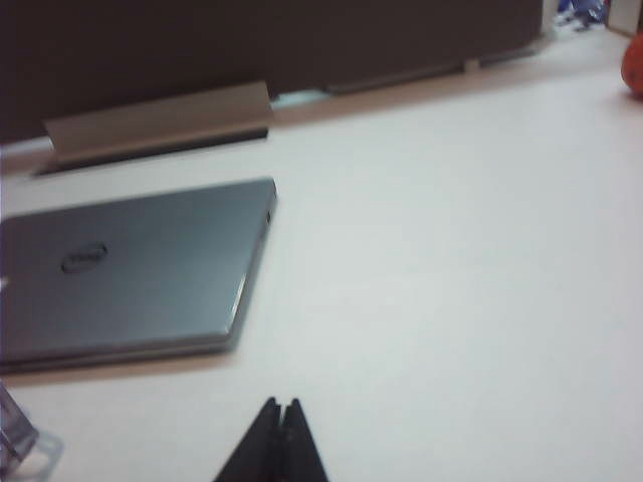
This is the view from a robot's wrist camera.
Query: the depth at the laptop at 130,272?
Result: Approx. 0.382 m
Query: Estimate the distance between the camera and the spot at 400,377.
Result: Approx. 0.271 m
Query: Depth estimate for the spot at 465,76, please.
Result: Approx. 0.718 m
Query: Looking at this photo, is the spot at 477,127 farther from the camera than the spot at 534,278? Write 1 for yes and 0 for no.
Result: 1
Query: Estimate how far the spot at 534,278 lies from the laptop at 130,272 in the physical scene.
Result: Approx. 0.315 m
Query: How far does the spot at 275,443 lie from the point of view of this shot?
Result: Approx. 0.090 m
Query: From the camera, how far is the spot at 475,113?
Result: Approx. 0.584 m
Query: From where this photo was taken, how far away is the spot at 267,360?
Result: Approx. 0.301 m
